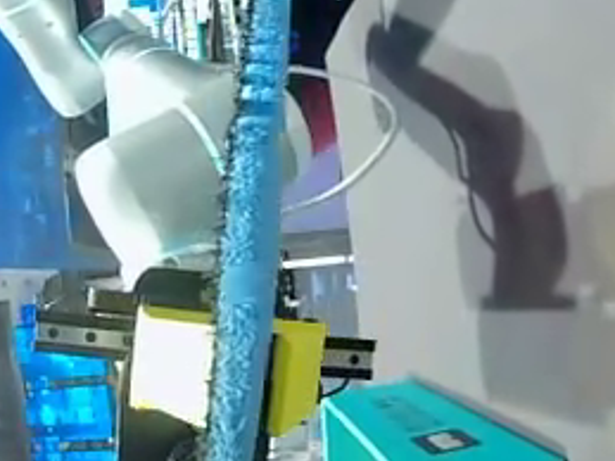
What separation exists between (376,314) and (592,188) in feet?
1.870

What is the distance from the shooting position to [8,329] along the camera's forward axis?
5534mm

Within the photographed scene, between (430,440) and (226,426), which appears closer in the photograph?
(226,426)

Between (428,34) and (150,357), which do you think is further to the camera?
(428,34)

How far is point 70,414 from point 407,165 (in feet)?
20.508

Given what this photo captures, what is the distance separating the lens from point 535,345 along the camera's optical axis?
1.359ft

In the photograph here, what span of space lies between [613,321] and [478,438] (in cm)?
19.2

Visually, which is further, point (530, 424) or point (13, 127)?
point (13, 127)

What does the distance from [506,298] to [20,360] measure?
6.543 m

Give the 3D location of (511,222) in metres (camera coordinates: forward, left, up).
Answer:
(0.449, -0.193, 0.012)

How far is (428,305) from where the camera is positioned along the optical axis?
64.8 centimetres

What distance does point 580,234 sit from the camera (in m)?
0.352

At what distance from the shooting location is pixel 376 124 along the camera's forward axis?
2.564 ft

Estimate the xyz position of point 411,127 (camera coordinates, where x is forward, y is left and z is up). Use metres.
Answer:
(0.652, -0.140, 0.139)

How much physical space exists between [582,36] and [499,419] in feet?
1.216

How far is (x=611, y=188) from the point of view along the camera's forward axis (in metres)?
0.313

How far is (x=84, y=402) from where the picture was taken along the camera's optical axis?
5.602m

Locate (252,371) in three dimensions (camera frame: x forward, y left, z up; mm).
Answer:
(74, 8, -21)

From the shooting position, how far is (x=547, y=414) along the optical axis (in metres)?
0.391

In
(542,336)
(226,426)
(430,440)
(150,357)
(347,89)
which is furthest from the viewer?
(347,89)

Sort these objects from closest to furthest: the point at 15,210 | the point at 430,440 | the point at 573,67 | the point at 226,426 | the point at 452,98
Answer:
the point at 226,426
the point at 573,67
the point at 430,440
the point at 452,98
the point at 15,210

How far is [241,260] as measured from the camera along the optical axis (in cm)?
7.5

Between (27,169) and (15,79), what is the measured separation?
0.524m
